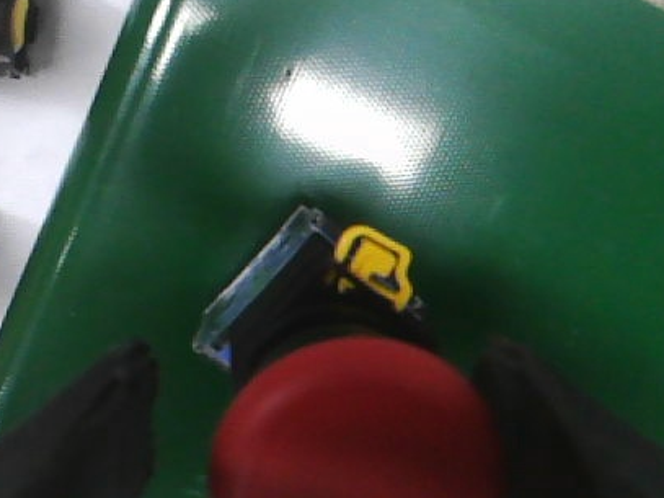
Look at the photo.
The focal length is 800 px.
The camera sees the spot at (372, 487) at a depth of 4.1 in.
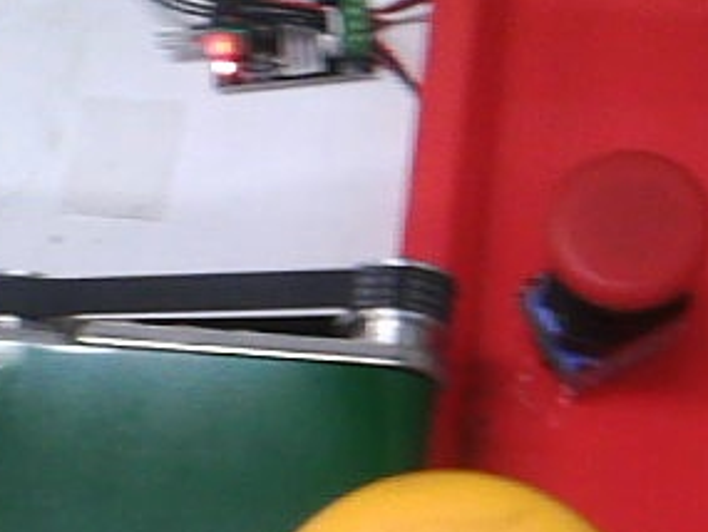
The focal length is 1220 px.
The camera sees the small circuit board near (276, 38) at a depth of 15.1 in.
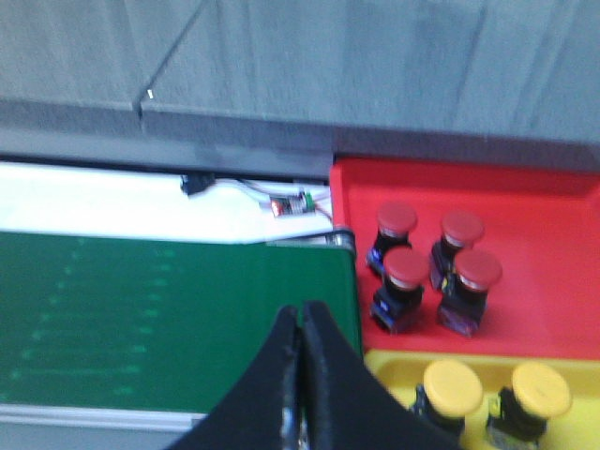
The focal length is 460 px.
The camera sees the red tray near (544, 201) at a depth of 21.7 in.
